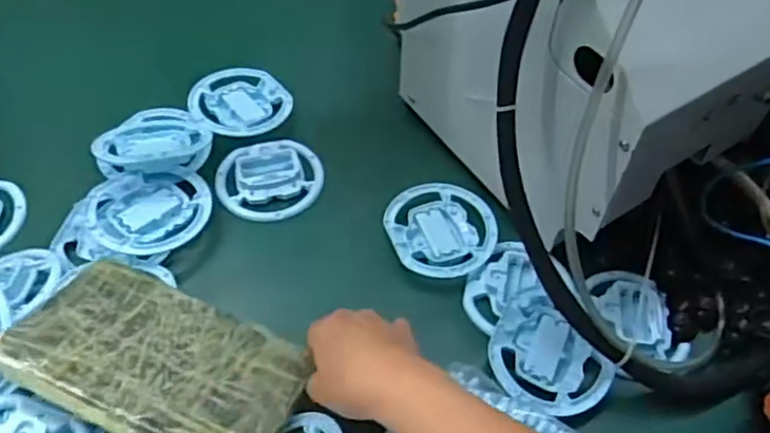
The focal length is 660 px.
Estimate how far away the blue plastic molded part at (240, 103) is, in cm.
71.8
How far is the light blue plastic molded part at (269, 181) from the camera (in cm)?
66.4
